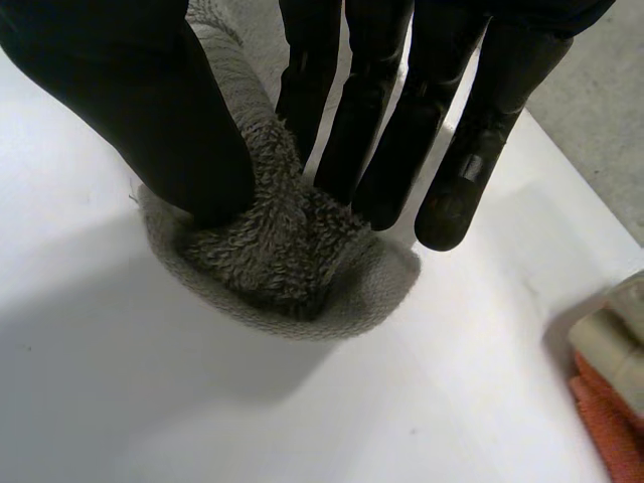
The depth gap between the point at 310,346 and the farther point at 462,404 is 3 cm.
Relative to the camera, the point at 504,233 sits at a depth of 34 cm.
In the comparison between the point at 533,142 and the point at 550,447, the closer to the camera is the point at 550,447.
Depth-wise, the point at 513,437 exceeds the point at 168,294 by 7 cm.
